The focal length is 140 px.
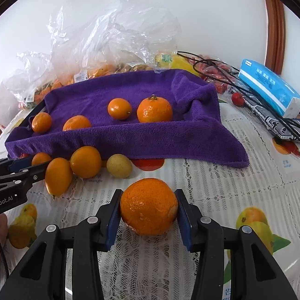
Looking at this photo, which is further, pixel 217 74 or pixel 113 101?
pixel 217 74

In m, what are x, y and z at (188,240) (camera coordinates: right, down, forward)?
(0.021, 0.049, 0.064)

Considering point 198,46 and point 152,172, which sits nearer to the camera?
point 152,172

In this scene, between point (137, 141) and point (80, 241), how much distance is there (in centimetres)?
10.8

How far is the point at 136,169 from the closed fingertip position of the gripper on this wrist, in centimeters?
3.3

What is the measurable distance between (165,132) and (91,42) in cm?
31.0

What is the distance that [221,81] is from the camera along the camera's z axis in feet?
0.748

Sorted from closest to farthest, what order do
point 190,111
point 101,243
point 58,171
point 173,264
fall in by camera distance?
point 101,243 < point 173,264 < point 58,171 < point 190,111

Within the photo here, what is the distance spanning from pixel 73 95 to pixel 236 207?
380 mm

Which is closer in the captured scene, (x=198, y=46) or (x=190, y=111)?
(x=190, y=111)

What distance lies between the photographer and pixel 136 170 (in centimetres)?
14.8

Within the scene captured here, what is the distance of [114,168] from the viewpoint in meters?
0.133

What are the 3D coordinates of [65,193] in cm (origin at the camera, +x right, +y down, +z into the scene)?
(-9.4, 4.7, 13.1)

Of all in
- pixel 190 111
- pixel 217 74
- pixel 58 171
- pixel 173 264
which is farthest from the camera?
pixel 217 74

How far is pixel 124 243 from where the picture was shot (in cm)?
9.7

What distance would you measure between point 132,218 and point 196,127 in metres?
0.099

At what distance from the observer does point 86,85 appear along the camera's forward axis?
290 millimetres

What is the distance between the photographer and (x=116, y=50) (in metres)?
0.288

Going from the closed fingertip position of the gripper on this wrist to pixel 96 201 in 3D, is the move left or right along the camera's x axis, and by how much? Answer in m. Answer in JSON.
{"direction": "left", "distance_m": 0.051}

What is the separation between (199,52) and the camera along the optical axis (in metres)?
0.375

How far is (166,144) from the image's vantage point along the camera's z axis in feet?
0.470

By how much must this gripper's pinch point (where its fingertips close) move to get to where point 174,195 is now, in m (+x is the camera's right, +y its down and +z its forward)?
(0.018, -0.011, -0.032)

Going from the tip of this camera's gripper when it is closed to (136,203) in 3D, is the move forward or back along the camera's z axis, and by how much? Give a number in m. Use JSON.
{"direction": "back", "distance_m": 0.042}

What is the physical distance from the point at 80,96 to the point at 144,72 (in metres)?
0.160

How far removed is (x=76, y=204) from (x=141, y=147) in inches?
3.55

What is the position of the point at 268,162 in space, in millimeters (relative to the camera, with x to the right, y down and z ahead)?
(151, 13, 134)

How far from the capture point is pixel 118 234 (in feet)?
0.338
